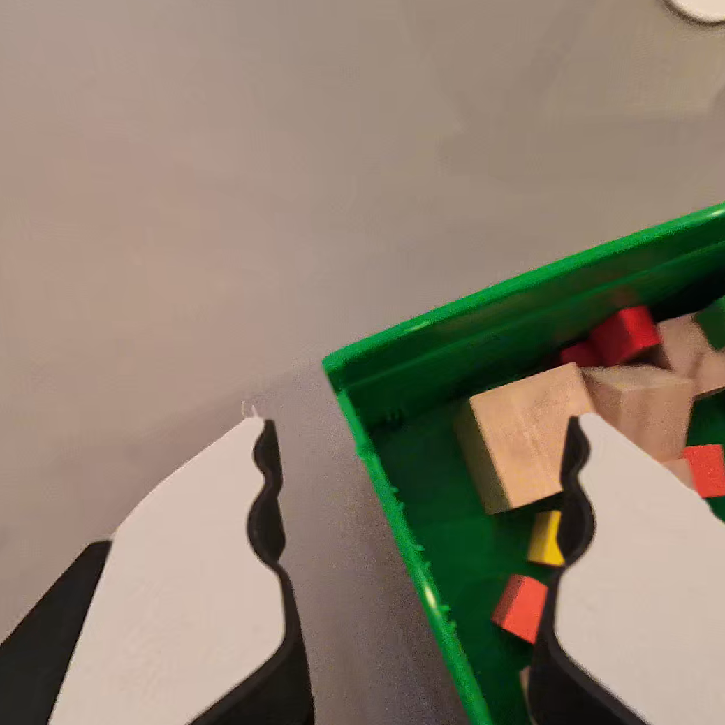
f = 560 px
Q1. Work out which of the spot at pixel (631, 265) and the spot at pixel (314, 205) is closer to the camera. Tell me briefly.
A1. Looks like the spot at pixel (631, 265).

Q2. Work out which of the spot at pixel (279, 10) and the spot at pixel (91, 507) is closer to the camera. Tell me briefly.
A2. Looks like the spot at pixel (91, 507).

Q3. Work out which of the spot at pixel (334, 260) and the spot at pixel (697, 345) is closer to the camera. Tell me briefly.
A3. Looks like the spot at pixel (697, 345).

